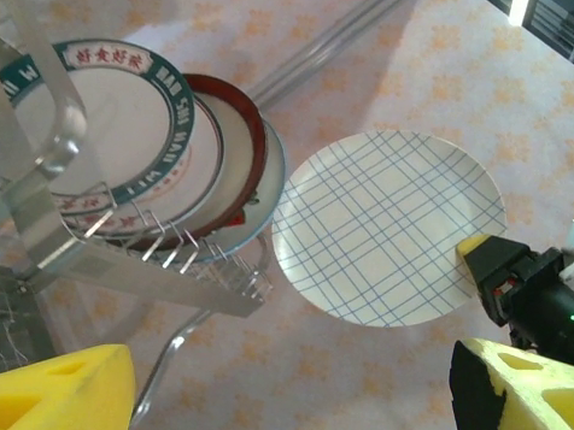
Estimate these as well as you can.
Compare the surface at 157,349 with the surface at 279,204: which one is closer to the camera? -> The surface at 279,204.
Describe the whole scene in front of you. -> A metal dish rack on the left holds several plates, the front one with a green rim and red Chinese characters. To its right, a black gripper with a yellow tip meets the edge of a white plate with crossing blue lines. Below is a pale surface with an orange floral pattern, and your own yellow fingertips show at the bottom corners.
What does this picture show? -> It shows plates in a metal dish rack beside a white plate with a blue grid pattern, which is gripped at its edge by a black and yellow gripper.
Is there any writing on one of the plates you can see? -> Yes, there is writing around the rim of one plate.
